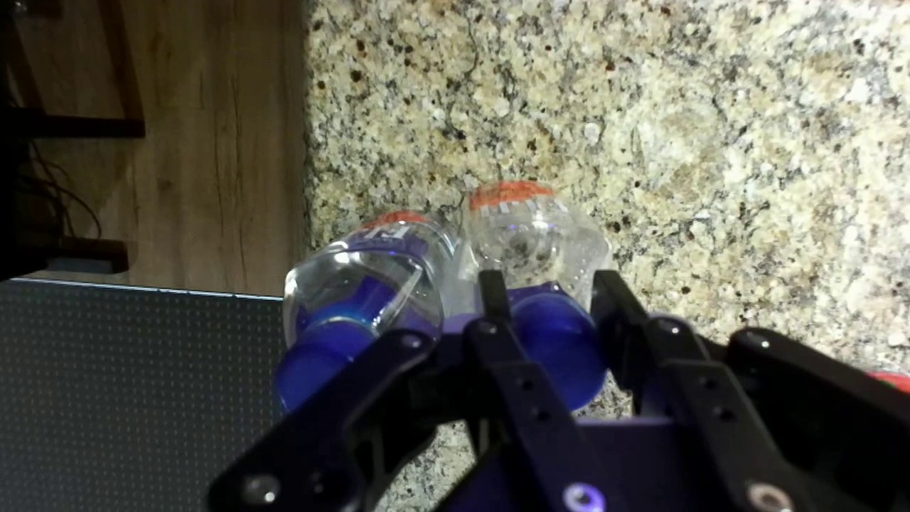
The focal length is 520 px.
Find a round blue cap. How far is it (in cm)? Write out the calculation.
Location: (330, 343)
Edges: (277, 392), (353, 322)
Span in pixels = sqrt((353 - 277)**2 + (392 - 322)**2) = 103 px
Real span ~ 3.1 cm
Depth = focal length * real span / span in pixels = 520 * 3.1 / 103 = 15.7 cm
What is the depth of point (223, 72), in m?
1.149
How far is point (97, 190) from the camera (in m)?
1.232
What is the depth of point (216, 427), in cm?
134.7
